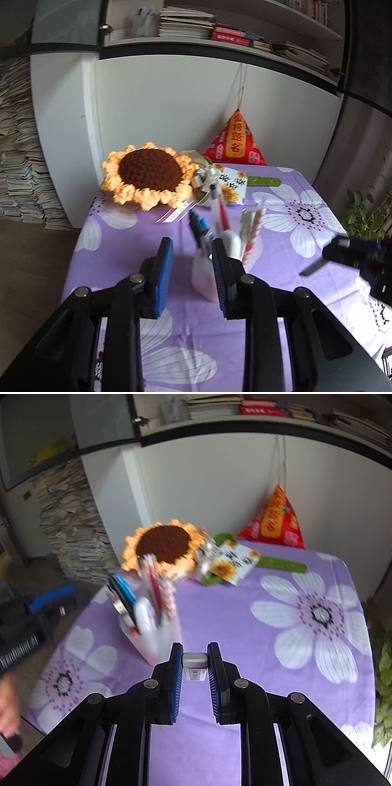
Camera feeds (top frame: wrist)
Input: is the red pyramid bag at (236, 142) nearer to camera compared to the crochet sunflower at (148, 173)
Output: no
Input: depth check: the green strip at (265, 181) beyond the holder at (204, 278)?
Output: yes
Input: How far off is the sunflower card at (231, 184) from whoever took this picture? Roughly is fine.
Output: 399 millimeters
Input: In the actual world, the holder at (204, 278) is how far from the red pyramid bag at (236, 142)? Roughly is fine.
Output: 461 millimeters
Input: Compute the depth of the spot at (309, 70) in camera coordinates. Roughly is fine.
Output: 529 millimeters
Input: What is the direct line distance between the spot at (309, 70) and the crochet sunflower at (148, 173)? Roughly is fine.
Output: 767 millimeters
